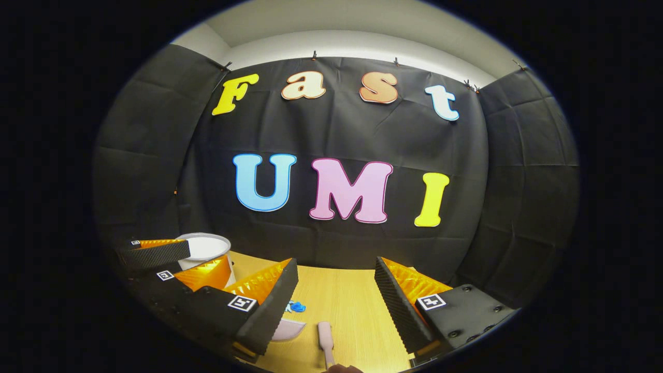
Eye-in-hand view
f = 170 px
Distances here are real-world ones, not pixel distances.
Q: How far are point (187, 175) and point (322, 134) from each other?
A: roughly 73.3 cm
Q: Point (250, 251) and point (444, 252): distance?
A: They're about 98.9 cm apart.
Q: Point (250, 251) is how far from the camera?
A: It's about 79.2 cm away.
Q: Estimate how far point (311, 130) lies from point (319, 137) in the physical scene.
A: I'd say 5.0 cm.
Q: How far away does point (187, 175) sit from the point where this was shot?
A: 65.8 cm from the camera.
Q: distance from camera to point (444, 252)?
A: I'd estimate 67.6 cm.
